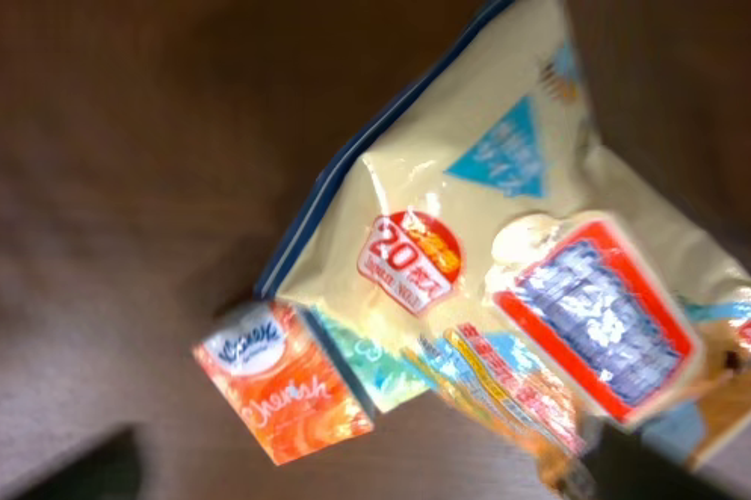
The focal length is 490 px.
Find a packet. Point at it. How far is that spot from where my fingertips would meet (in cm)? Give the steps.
Where the fingertips would meet: at (366, 446), depth ≈ 9.5 cm
Packet: at (265, 357), depth ≈ 20.6 cm
Ahead = object depth - fingertip depth = 20.6 - 9.5 = 11.1 cm
Right of the fingertips ≈ -4.4 cm
Down from the fingertips ≈ 0.2 cm
Total distance = √(ahead² + right² + down²) = √(11.1² + (-4.4)² + 0.2²) = 11.9 cm
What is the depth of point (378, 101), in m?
0.19
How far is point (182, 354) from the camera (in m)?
0.24
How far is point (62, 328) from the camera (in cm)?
23.3
